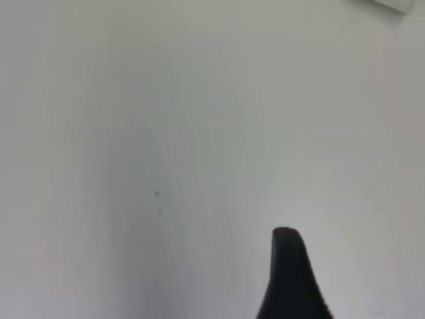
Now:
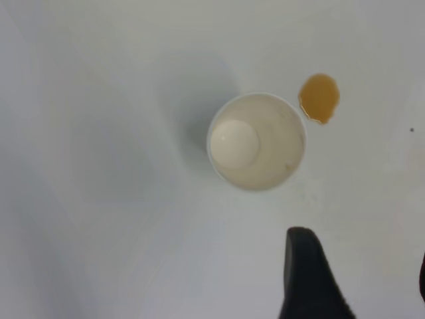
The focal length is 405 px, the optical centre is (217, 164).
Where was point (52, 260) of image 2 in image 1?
[188, 127]
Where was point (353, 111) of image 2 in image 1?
out of view
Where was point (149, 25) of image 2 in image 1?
out of view
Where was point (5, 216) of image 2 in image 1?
[159, 82]
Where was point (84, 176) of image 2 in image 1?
[231, 60]
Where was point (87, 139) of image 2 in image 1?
[239, 30]
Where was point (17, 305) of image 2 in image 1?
[151, 160]
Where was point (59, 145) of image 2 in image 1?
[215, 32]
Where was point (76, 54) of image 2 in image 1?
out of view
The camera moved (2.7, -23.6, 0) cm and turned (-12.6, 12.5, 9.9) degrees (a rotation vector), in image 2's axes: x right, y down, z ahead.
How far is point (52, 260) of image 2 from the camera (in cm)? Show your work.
Same point in image 1: (188, 127)
Lens distortion: small
Without the rotation = (188, 127) rotated by (12.6, -12.5, -9.9) degrees = (78, 44)
Shift in y = 44 − 260 = -216 px
Pixels from centre = 44 − 164 = -120 px
Depth = (focal length × move down − pixels from centre × move ahead) / shift = (405 × (-23.6) − (-120) × 0) / (-216) = (-9558 − 0) / (-216) = -9558 / (-216) = 44.2 cm
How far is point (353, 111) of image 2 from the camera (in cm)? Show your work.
Same point in image 1: out of view, so can't triangulate
Estimated depth ≈ 48.9 cm
